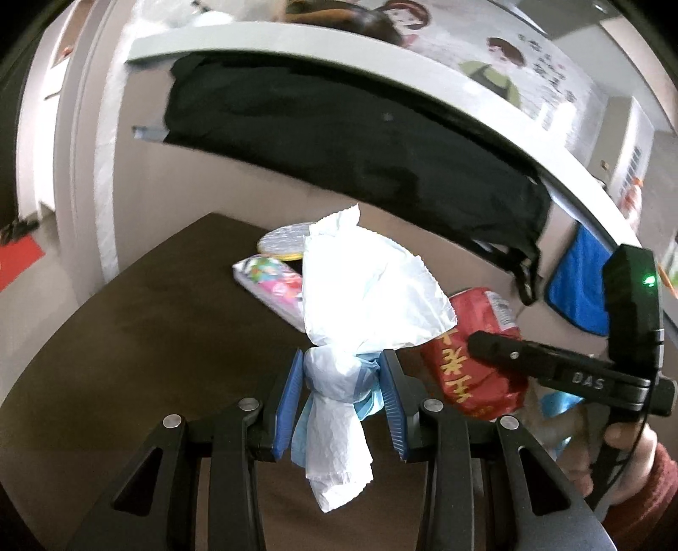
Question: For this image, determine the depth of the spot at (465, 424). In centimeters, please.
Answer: Approximately 6.4 centimeters.

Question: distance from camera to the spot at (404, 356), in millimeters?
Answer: 280 millimeters, roughly.

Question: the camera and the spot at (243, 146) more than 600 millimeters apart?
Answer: no

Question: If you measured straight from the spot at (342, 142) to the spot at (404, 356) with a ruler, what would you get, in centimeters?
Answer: About 28.4 centimeters.

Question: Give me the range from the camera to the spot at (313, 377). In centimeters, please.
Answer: It's roughly 11.2 centimeters from the lens.

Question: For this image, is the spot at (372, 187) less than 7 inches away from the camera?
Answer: no

